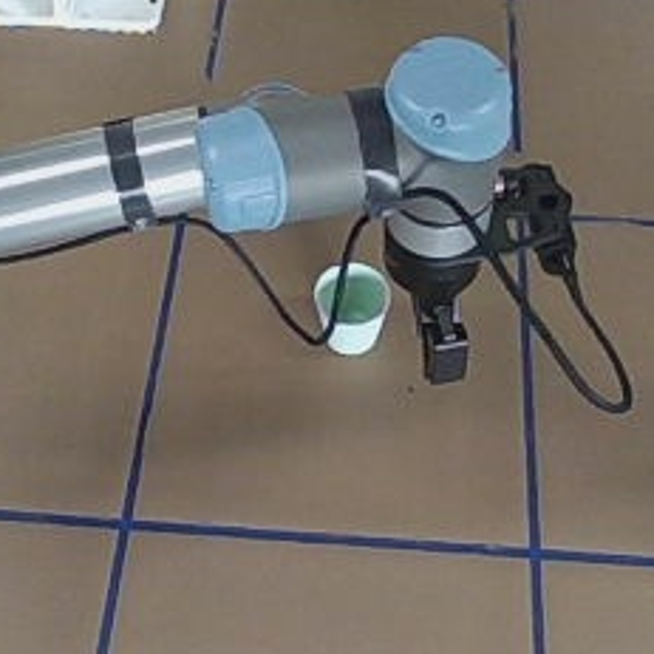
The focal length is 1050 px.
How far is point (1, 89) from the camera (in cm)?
135.3
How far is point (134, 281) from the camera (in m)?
1.185
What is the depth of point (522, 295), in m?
1.175
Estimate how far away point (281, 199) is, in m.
0.629
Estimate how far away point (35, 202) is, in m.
0.735
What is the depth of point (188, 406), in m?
1.097
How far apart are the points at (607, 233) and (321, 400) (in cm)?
39.9
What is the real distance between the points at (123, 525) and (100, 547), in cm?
3.0
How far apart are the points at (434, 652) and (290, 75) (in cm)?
73.4
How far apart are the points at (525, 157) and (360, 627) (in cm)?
60.1
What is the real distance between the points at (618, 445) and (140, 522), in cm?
49.0
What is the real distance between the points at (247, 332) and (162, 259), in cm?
14.0
